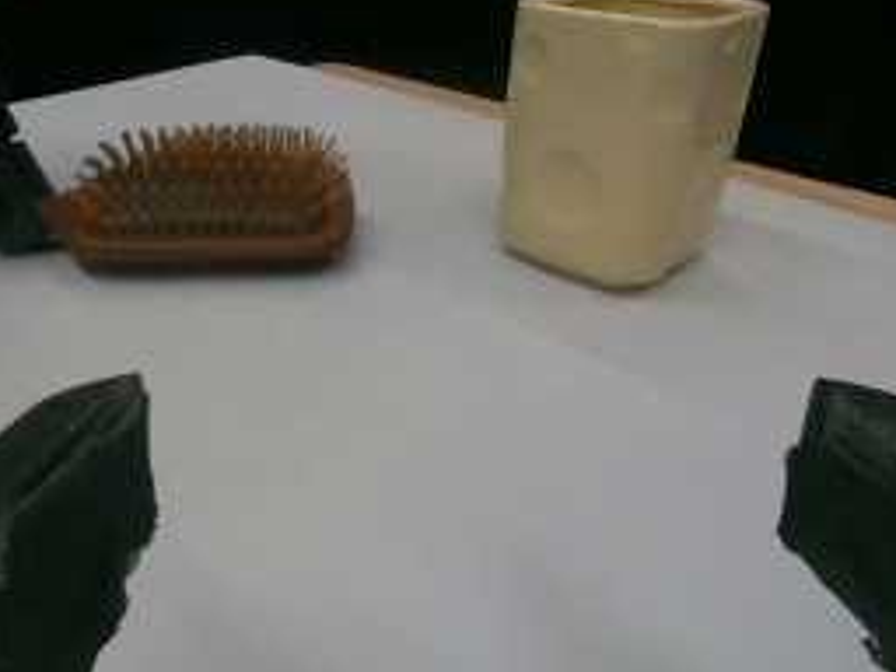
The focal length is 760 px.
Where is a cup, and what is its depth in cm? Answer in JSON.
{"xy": [631, 124], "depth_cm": 28.5}
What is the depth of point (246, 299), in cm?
32.2
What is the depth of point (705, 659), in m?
0.180
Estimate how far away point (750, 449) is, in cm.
24.4
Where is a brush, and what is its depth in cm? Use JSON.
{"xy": [201, 201], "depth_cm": 32.9}
